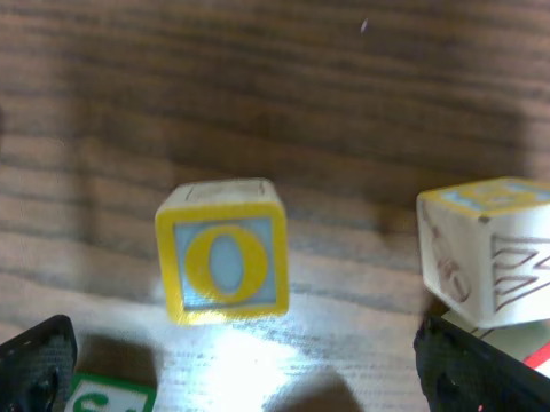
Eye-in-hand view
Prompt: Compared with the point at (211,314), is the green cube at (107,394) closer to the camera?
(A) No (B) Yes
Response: A

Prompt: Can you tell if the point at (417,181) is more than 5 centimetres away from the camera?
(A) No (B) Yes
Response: B

